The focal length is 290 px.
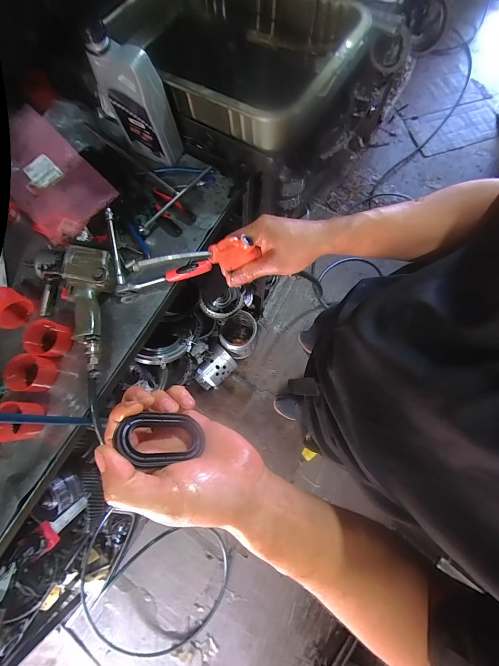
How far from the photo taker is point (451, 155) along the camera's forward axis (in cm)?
152.9

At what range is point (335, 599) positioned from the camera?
241 millimetres

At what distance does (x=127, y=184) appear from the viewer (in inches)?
25.24

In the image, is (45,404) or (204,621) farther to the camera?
(204,621)

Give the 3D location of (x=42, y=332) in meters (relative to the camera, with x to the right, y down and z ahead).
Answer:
(-0.395, -0.002, 0.552)

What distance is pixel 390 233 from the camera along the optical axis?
1.159 feet

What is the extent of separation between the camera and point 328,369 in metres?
0.38

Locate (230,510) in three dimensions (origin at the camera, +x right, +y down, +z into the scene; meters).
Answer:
(-0.013, 0.122, 0.201)

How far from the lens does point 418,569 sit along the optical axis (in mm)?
274

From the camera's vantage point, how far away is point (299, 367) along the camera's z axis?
1356mm

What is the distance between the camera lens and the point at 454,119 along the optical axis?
1.56 m

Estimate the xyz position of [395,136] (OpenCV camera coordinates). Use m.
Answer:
(0.787, -1.058, 1.556)

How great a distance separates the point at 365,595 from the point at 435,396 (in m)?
0.18

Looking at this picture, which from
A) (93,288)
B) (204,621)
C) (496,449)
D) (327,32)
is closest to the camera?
(496,449)

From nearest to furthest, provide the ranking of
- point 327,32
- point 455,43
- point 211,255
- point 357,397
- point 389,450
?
point 389,450 → point 357,397 → point 211,255 → point 327,32 → point 455,43

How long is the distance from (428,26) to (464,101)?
879 millimetres

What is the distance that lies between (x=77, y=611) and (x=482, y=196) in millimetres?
1744

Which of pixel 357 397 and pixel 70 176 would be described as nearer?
pixel 357 397

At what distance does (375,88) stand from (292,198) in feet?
1.96

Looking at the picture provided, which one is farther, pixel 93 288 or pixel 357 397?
pixel 93 288

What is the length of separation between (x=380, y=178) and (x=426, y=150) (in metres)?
0.29

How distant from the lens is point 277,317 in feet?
4.59

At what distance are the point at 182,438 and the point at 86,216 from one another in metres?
0.59
